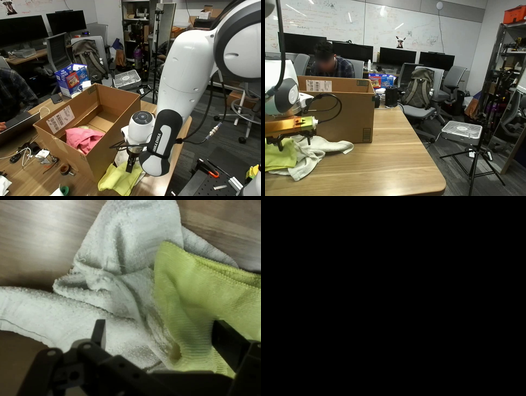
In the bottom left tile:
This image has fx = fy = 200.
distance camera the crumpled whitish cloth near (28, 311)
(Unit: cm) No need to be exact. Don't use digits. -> Twenty centimetres.
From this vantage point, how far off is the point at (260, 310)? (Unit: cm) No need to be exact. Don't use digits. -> Twenty centimetres.
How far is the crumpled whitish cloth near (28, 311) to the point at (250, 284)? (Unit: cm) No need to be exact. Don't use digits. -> Twenty-two centimetres.
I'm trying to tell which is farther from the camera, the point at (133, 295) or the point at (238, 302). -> The point at (238, 302).
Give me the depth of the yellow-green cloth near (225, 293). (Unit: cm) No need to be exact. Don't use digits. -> Nineteen centimetres.
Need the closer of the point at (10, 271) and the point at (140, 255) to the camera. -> The point at (140, 255).
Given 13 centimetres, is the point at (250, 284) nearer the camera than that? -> No.
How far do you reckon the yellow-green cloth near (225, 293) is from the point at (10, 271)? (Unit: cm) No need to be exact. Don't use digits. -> Twenty-two centimetres.
